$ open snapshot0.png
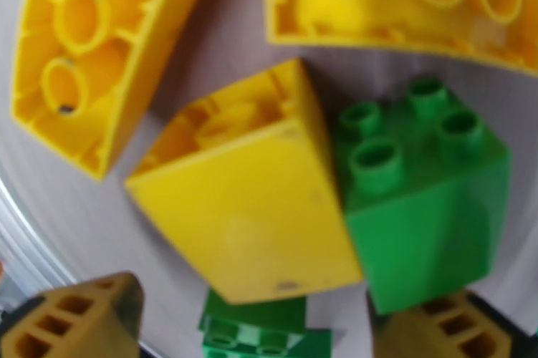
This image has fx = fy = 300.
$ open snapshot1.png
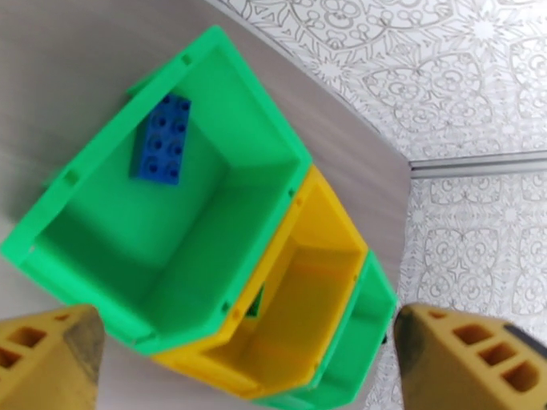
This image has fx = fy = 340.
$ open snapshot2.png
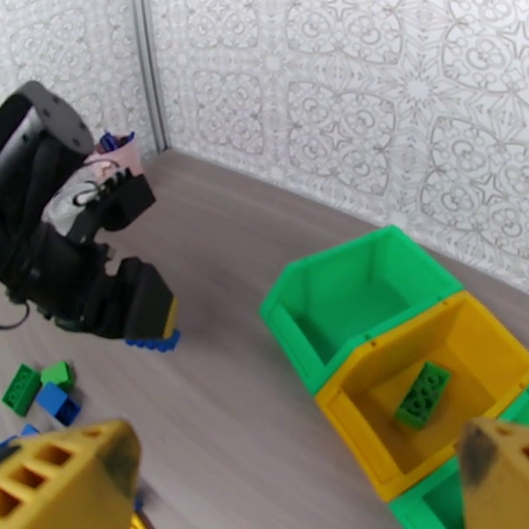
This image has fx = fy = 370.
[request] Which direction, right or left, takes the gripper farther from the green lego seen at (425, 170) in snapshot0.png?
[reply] left
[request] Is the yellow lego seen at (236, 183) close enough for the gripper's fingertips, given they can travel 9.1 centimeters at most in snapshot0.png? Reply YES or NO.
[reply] YES
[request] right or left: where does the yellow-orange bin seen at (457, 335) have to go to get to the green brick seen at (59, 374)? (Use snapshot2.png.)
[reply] left
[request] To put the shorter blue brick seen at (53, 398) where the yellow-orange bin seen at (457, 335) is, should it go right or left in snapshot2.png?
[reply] right
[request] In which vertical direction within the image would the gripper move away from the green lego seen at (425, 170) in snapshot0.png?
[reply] down
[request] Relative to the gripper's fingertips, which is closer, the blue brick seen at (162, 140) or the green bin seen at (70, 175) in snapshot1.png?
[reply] the green bin
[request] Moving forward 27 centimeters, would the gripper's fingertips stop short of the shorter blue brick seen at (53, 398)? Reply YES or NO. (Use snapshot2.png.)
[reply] NO
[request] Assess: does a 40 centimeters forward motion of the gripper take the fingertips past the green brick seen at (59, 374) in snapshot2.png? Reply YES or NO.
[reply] YES
